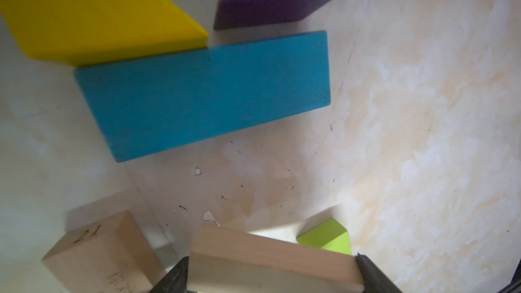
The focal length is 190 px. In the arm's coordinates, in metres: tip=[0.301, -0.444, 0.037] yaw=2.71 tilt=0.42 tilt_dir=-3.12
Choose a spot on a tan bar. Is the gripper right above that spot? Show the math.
Tan bar: at (271, 279)
Going straight down, the gripper lands at: (271, 267)
Offset right in the image ≈ -0.007 m
Offset up in the image ≈ 0.012 m, ignoring height (the point only appears below the landing spot because of the viewpoint)
Image right, in the arm's axes = (cos(yaw), sin(yaw)) = (cos(2.71), sin(2.71)) = (-0.908, 0.418)
Image up, in the arm's axes = (-sin(yaw), cos(yaw)) = (-0.418, -0.908)
Move = offset right × image right + offset up × image up = -0.007 × (-0.908, 0.418) + 0.012 × (-0.418, -0.908) = (0.001, -0.014) m
Goal = tip + move = (0.301, -0.444) + (0.001, -0.014) = (0.302, -0.458) m
Length of the move = √(0.001² + (-0.014)²) = 0.014 m
Lined up (within 0.02 m)? 0.014 < 0.02, so yes
